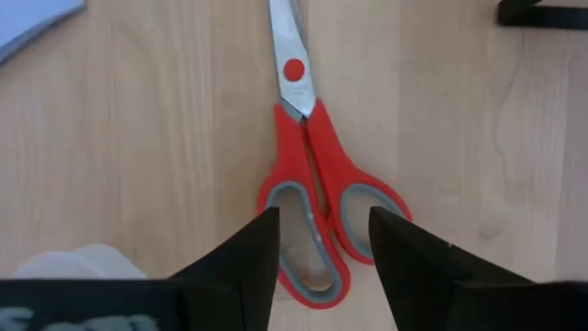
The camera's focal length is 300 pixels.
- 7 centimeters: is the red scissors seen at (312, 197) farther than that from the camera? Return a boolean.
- True
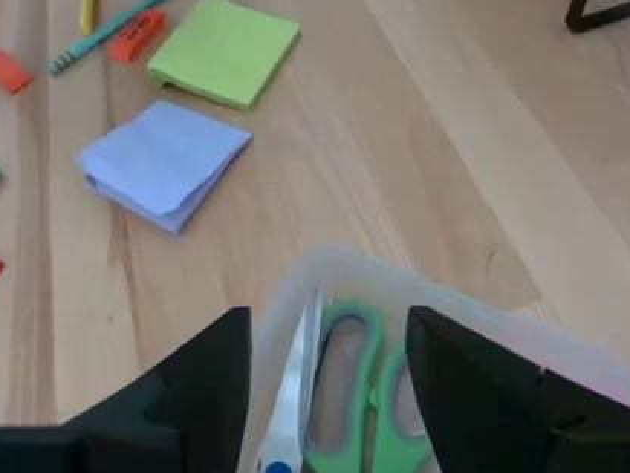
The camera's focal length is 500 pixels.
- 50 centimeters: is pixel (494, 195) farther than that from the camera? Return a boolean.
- False
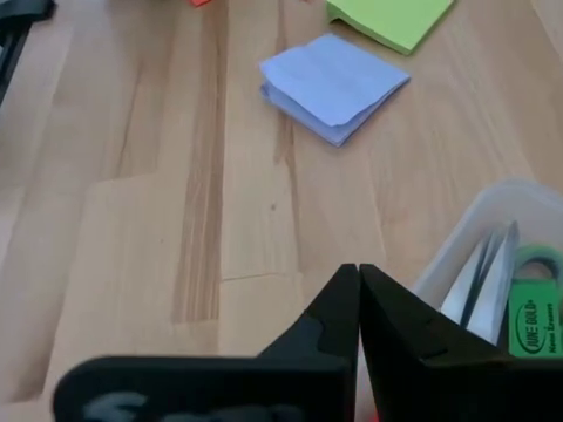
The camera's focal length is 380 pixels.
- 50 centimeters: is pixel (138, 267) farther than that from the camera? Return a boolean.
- False
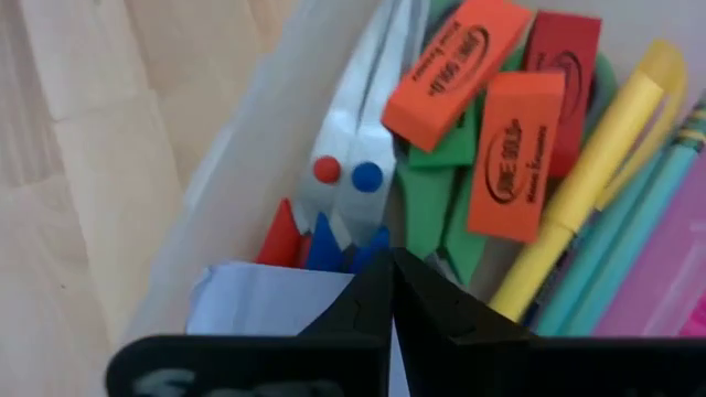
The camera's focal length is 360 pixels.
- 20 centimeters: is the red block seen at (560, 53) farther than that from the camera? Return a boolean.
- False
